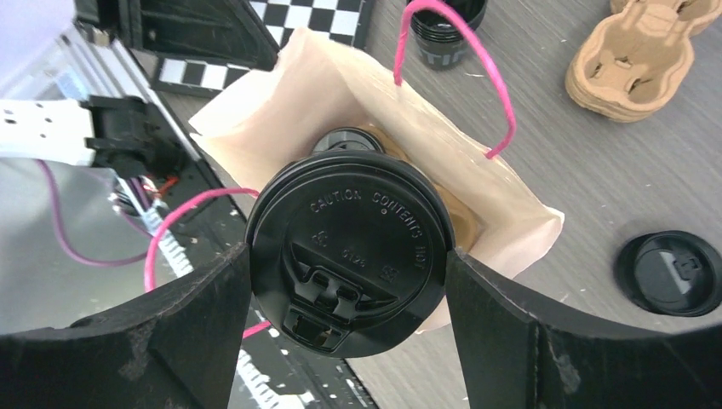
Relative to the gripper, the loose black lid seen at (673, 273) is on the right.
Right now, the lidded black takeout coffee cup seen at (348, 248) is 0.008 m from the gripper tips.
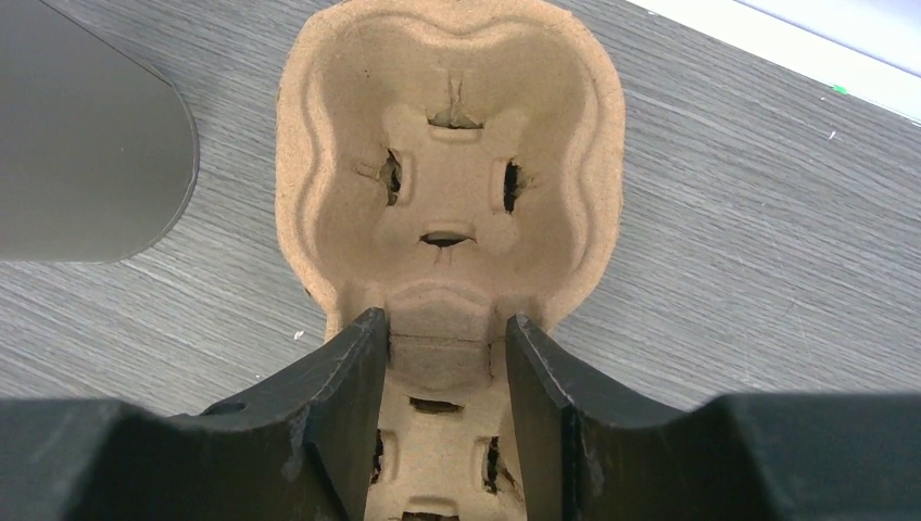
Right now, the brown pulp carrier seen at (450, 163) is 0.066 m from the gripper tips.
